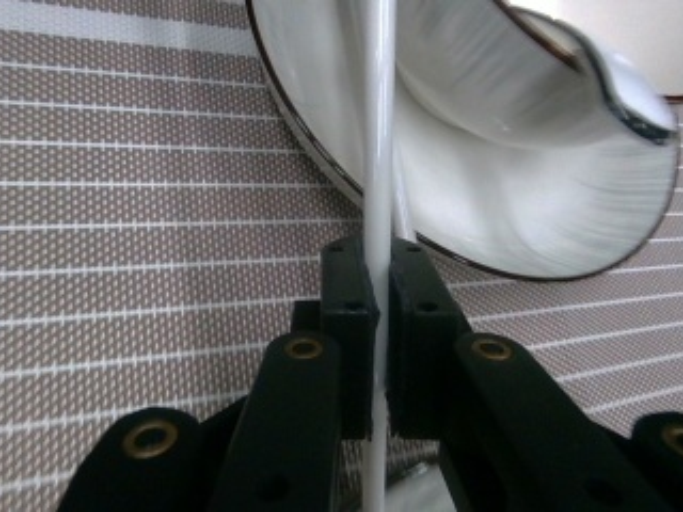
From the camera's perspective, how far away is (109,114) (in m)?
0.14

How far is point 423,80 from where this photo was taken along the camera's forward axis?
137 millimetres

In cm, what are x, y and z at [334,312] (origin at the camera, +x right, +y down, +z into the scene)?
(-0.1, 0.9, 7.3)

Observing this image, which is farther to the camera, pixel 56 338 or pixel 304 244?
pixel 304 244

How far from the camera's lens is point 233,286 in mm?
137

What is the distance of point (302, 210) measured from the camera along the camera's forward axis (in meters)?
0.15

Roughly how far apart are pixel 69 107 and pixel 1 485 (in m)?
0.10

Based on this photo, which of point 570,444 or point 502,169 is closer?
point 570,444

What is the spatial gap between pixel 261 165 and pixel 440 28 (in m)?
0.07

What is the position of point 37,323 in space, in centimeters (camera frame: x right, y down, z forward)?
(-7.8, 1.7, 11.5)

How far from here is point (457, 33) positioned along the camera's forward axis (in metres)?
0.12

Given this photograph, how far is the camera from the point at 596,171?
0.19 m

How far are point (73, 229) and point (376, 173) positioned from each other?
0.09 m

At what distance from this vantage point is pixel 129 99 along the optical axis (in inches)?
5.57

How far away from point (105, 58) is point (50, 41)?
1.6 centimetres

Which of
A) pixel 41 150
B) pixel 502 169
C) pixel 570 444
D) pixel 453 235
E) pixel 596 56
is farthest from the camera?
pixel 502 169

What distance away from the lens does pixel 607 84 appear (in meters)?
0.09

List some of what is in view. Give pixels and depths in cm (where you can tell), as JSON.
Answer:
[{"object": "bowl", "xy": [513, 137], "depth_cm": 13.9}, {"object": "plate", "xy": [299, 97]}, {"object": "white spoon handle", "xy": [378, 129], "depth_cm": 8.5}]
